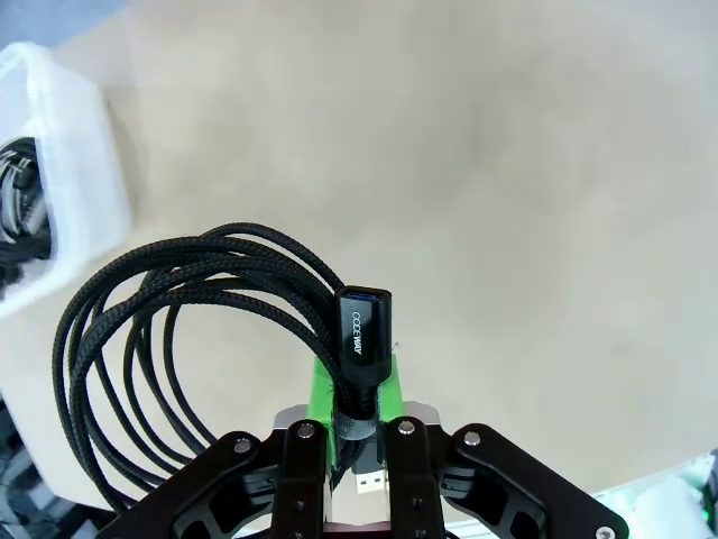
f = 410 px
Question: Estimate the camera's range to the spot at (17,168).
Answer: 299 mm

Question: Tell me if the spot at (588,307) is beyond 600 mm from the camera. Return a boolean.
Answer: false

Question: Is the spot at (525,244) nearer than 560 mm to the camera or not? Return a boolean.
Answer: true

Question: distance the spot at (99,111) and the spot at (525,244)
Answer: 403 mm

